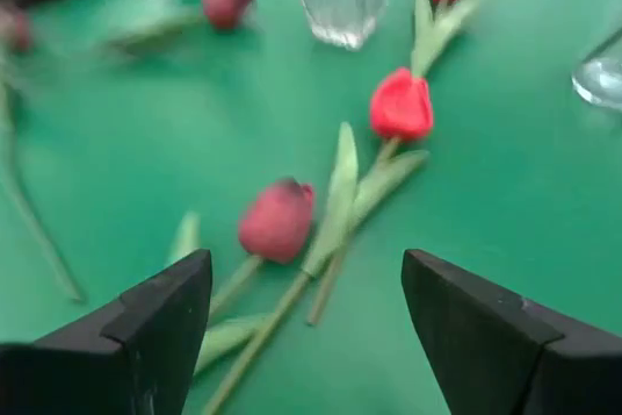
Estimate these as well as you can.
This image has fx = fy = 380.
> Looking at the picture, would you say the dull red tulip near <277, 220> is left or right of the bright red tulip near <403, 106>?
left
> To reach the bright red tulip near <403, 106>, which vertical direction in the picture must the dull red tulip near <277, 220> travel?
up
